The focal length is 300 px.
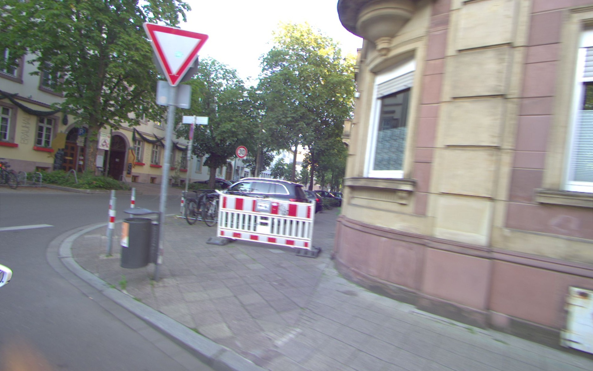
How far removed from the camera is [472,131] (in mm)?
3831

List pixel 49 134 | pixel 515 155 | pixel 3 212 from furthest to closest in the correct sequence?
pixel 49 134 → pixel 3 212 → pixel 515 155

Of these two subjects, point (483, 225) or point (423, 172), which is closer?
point (483, 225)

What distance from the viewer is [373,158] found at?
5.52 metres

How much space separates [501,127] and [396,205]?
5.30 feet

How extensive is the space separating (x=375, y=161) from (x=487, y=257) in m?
2.41

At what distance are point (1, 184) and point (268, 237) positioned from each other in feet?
45.0

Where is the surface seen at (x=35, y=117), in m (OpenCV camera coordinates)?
(-15.98, -4.49, 18.59)

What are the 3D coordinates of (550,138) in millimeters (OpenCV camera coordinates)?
(2929, -616, 3533)

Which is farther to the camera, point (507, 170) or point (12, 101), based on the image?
point (12, 101)

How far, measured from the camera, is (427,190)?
427 cm

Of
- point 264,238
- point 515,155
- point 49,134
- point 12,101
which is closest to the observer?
point 515,155

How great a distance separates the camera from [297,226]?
1064 centimetres

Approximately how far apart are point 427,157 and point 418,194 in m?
0.53

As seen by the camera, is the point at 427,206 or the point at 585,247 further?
the point at 427,206

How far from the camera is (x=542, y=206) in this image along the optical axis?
356 cm

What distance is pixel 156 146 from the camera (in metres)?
29.6

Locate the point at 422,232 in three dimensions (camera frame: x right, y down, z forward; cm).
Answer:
(173, 51, 423)

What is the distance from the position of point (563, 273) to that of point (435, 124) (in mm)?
2228

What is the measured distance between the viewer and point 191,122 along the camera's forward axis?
35.2ft

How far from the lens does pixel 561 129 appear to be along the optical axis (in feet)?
11.5

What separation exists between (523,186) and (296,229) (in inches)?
274

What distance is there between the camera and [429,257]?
401 centimetres
